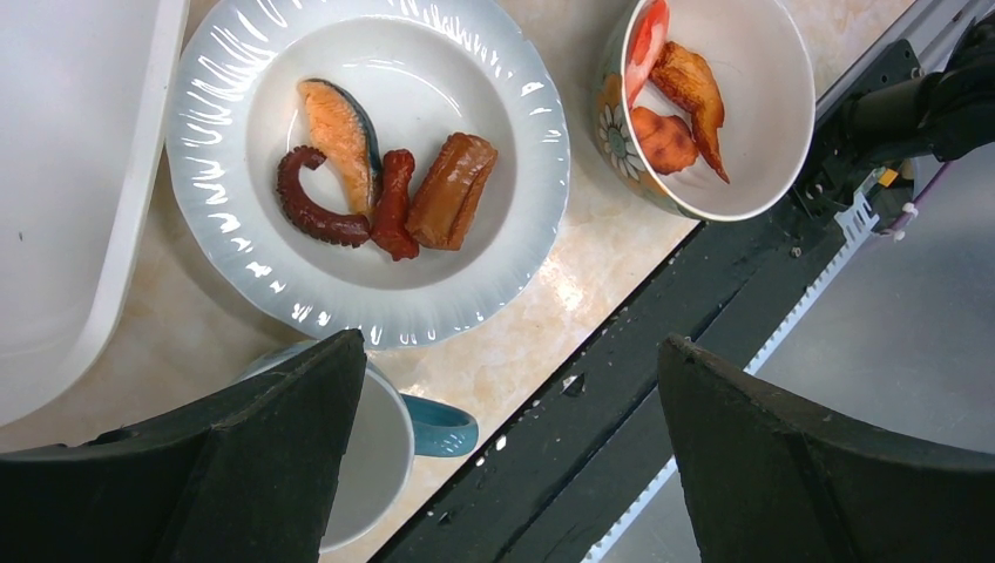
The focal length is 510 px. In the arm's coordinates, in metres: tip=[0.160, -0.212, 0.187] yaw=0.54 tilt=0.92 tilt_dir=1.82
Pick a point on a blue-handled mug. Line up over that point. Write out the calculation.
Blue-handled mug: at (405, 427)
Where the gripper would land: (416, 316)
Offset right in the image ≈ -0.017 m
Offset up in the image ≈ -0.042 m
Image right, in the arm's axes = (cos(yaw), sin(yaw)) = (cos(0.54), sin(0.54)) = (0.858, 0.514)
Image up, in the arm's axes = (-sin(yaw), cos(yaw)) = (-0.514, 0.858)
Move = offset right · image right + offset up · image up = -0.017 · (0.858, 0.514) + (-0.042) · (-0.514, 0.858) = (0.007, -0.045) m
Goal = tip + move = (0.160, -0.212) + (0.007, -0.045) = (0.167, -0.257) m
Distance to move = √(0.007² + (-0.045)²) = 0.046 m
Lined up before moving (within 0.02 m)? 0.046 ≥ 0.02, so no
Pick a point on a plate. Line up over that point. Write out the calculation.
Plate: at (437, 63)
Where the gripper would land: (416, 316)
Offset right in the image ≈ 0.014 m
Offset up in the image ≈ 0.146 m
Image right, in the arm's axes = (cos(yaw), sin(yaw)) = (cos(0.54), sin(0.54)) = (0.858, 0.514)
Image up, in the arm's axes = (-sin(yaw), cos(yaw)) = (-0.514, 0.858)
Move = offset right · image right + offset up · image up = 0.014 · (0.858, 0.514) + 0.146 · (-0.514, 0.858) = (-0.063, 0.132) m
Goal = tip + move = (0.160, -0.212) + (-0.063, 0.132) = (0.097, -0.080) m
Distance to move = √((-0.063)² + 0.132²) = 0.146 m
Lined up before moving (within 0.02 m)? 0.146 ≥ 0.02, so no
